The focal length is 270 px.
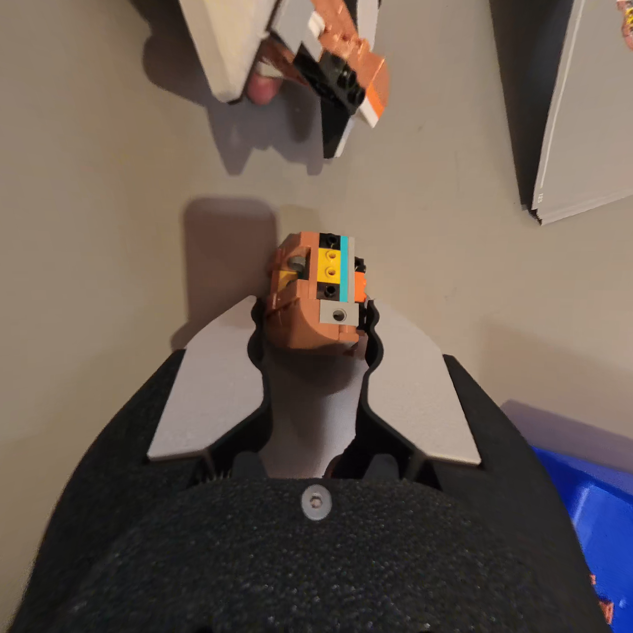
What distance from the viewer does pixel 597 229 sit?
0.172 meters

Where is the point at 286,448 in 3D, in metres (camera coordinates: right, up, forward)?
(-0.017, -0.077, 0.155)

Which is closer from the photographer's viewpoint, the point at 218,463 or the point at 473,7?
the point at 218,463

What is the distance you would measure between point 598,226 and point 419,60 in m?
0.153

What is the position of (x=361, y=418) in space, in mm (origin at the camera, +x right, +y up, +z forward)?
(13, -29, 75)

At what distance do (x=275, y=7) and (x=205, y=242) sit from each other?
10.0 centimetres

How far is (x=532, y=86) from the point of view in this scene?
0.158 meters

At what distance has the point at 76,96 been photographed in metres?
0.127

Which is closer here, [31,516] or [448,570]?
[448,570]

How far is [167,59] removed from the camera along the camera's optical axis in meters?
0.131

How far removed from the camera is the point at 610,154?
0.157 meters

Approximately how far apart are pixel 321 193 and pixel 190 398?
122 mm

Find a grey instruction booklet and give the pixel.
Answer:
(582, 113)

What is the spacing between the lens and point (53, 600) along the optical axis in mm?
41

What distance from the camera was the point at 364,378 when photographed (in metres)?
0.083

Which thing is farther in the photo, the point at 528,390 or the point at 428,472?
the point at 528,390

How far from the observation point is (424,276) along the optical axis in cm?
15.9

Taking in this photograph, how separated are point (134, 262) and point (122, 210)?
0.026m
